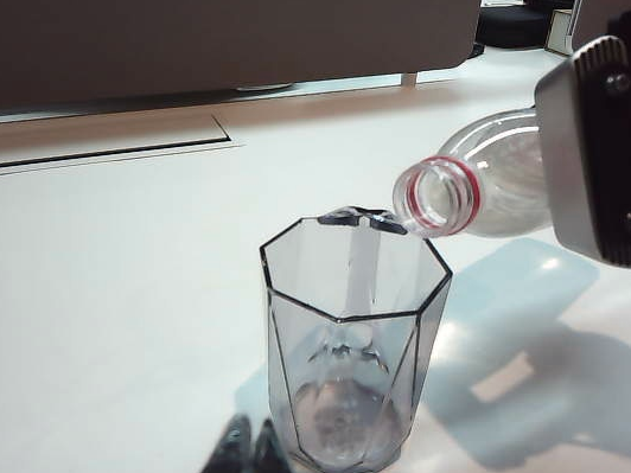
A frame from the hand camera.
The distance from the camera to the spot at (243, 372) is 31.1 centimetres.
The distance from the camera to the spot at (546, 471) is 26.4 centimetres.
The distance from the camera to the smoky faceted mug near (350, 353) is 21.0 centimetres.
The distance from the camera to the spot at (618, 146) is 18.1 centimetres.
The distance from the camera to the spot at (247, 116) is 67.8 centimetres.
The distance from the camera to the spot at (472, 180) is 21.6 centimetres.
